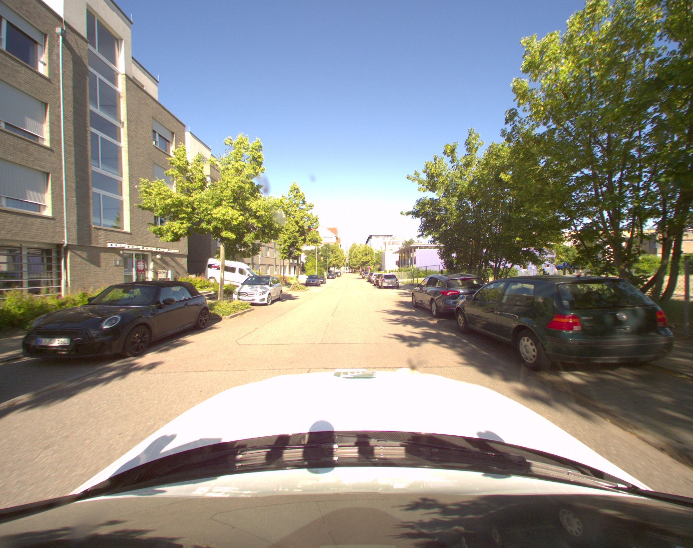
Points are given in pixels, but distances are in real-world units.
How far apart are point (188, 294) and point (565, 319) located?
8.58 metres

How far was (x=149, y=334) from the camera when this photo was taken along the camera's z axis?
551cm

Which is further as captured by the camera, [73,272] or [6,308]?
[73,272]

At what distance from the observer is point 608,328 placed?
11.5ft

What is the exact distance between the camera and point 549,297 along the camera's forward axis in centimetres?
385

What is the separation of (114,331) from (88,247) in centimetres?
1121

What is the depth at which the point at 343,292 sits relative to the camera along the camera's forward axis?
2102 cm

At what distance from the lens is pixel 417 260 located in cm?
5514

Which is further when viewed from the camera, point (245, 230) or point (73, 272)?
point (73, 272)

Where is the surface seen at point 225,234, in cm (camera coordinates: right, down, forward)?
(-447, -134, 923)

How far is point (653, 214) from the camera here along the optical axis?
7.67 meters

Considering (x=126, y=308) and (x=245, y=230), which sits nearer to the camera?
(x=126, y=308)

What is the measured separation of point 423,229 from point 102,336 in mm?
16840

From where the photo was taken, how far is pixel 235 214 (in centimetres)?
915

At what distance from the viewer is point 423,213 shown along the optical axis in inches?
686

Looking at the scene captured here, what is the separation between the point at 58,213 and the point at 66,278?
2.81 metres

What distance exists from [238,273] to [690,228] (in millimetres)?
25488

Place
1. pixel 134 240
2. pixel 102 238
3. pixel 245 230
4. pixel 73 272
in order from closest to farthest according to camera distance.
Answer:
pixel 245 230
pixel 73 272
pixel 102 238
pixel 134 240

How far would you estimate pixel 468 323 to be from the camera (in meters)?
6.33

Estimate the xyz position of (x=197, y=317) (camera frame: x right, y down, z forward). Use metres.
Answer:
(-4.45, 1.27, 7.49)

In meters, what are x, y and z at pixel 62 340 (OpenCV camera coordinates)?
(-5.14, 1.19, 4.61)

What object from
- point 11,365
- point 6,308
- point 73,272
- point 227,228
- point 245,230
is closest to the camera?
point 11,365

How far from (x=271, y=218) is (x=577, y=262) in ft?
38.9
